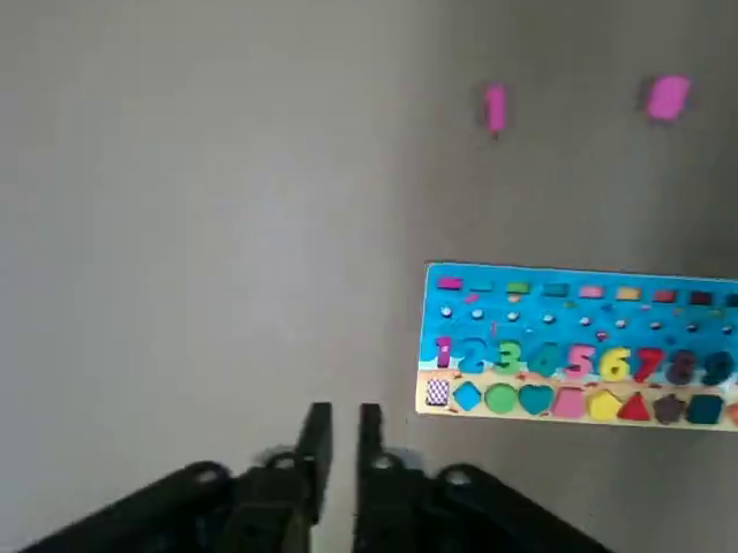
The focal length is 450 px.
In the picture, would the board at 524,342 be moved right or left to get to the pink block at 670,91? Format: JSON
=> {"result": "right"}
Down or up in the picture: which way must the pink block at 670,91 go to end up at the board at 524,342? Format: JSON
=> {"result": "down"}
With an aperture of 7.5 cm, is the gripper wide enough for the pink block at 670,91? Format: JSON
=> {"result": true}
